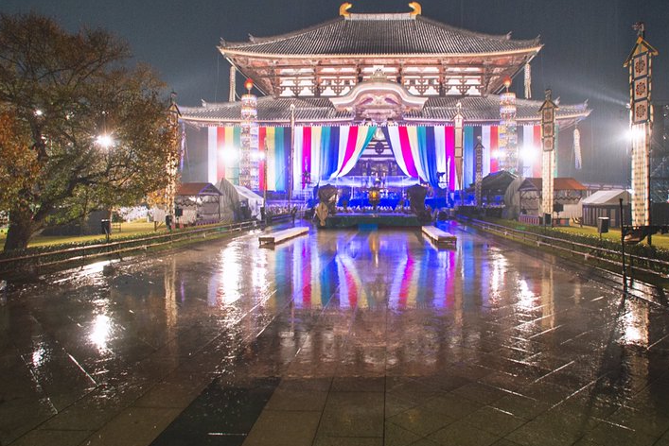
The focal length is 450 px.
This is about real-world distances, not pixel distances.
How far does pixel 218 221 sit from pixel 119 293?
17.2 meters

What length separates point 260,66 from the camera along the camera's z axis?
129ft

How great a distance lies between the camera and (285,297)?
8.86 metres

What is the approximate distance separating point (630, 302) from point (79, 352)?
852 cm

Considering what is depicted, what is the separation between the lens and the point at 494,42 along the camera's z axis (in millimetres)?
36128

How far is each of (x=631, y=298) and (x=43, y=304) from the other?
1055 cm

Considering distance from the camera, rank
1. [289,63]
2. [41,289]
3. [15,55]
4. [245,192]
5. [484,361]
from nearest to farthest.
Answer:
[484,361] → [41,289] → [15,55] → [245,192] → [289,63]

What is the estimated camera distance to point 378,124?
3644 cm

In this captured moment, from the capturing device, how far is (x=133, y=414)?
444 centimetres

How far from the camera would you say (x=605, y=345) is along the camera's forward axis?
5763 mm

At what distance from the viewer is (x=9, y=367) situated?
5678 millimetres

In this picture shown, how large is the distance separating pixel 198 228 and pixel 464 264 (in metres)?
11.8

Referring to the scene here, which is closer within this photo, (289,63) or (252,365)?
(252,365)

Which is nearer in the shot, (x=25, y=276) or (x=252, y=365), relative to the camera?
(x=252, y=365)

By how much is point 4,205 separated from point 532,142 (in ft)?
119

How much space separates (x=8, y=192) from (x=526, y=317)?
11.2 meters

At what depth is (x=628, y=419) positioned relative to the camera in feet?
13.0

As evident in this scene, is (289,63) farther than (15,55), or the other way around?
(289,63)

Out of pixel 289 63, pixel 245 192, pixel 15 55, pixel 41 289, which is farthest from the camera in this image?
pixel 289 63

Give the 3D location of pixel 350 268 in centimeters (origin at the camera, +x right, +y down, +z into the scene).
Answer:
(48, 109, 1185)

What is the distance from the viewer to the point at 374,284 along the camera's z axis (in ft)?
32.2

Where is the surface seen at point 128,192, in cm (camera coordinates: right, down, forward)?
(-555, -94, 1289)

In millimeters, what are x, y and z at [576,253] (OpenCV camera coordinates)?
(6961, 827, 12628)
